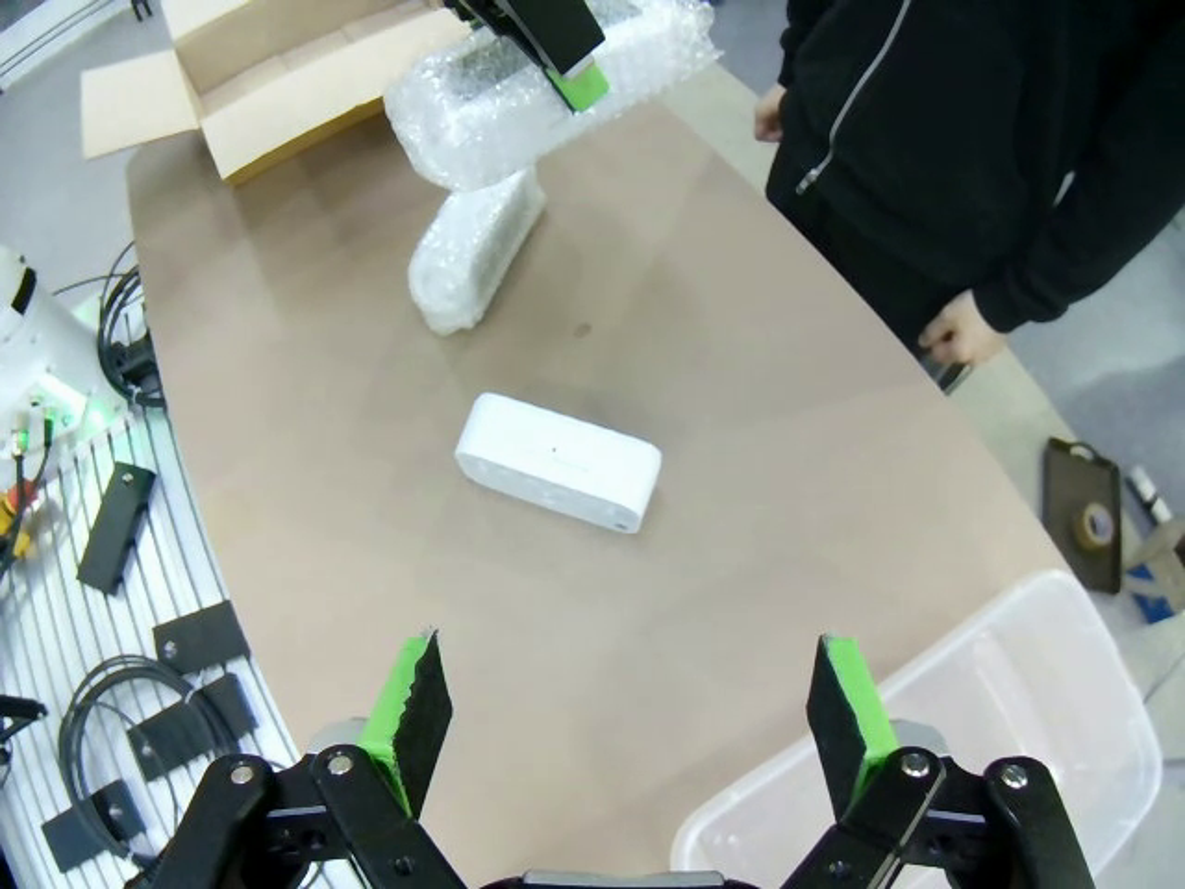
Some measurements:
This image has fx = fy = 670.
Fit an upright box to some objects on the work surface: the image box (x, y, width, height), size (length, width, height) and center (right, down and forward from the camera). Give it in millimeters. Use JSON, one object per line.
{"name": "white rectangular device", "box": [455, 393, 206, 140], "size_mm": [130, 52, 72], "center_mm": [-22, 20, 468]}

